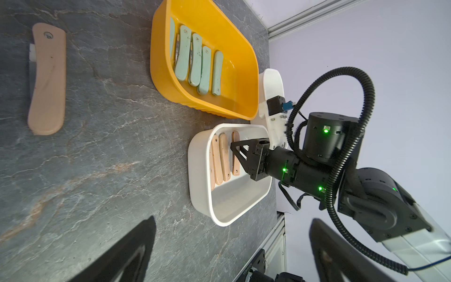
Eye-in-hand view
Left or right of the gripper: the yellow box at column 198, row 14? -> left
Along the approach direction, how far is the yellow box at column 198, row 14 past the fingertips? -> approximately 27.0 cm
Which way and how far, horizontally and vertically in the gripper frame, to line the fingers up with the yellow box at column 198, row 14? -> left by 5.0 cm, up by 14.4 cm
